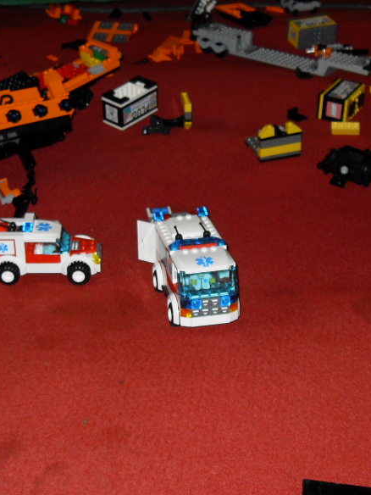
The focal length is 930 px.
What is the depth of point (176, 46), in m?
1.32
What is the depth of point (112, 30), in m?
1.41
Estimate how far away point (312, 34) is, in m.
1.36
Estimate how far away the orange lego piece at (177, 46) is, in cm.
132.9
